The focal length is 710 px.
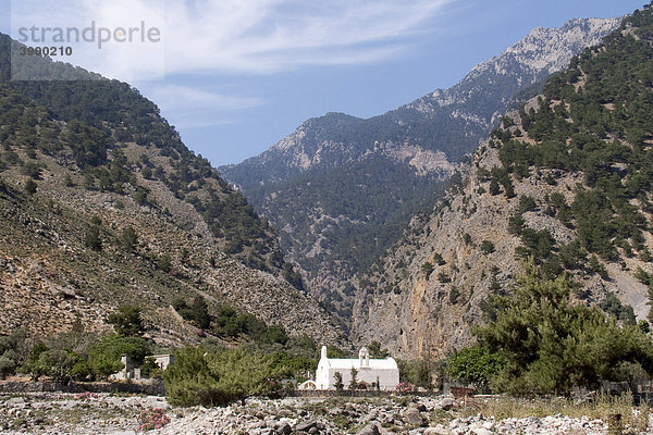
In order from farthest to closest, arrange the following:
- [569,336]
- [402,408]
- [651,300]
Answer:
[651,300], [402,408], [569,336]

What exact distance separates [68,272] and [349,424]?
4411 centimetres

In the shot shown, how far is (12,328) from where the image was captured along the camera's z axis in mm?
52781

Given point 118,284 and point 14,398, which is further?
point 118,284

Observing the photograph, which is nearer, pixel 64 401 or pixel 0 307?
pixel 64 401

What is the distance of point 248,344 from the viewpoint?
71.3 metres

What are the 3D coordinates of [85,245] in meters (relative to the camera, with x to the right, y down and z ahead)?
(-25.46, 2.93, 75.06)

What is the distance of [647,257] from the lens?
7769 cm

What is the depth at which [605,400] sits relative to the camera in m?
25.3

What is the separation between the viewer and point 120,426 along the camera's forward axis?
106 feet

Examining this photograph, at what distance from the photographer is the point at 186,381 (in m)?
32.6

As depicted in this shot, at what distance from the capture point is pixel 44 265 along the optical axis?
208 ft

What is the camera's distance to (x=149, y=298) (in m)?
71.4

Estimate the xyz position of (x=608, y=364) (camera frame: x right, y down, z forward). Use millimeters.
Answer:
(11176, 5835, 28125)

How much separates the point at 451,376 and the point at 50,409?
110ft

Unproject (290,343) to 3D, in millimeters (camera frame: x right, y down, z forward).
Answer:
(-4033, 13905, 78625)

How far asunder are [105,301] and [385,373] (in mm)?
26242

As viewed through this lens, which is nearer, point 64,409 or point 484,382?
point 64,409

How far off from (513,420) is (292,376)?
41.6 meters

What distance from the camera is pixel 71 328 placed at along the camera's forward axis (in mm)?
57188

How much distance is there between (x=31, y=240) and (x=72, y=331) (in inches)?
560

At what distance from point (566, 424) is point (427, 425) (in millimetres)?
6553

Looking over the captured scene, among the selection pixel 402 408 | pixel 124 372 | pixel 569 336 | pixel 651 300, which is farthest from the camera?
pixel 651 300
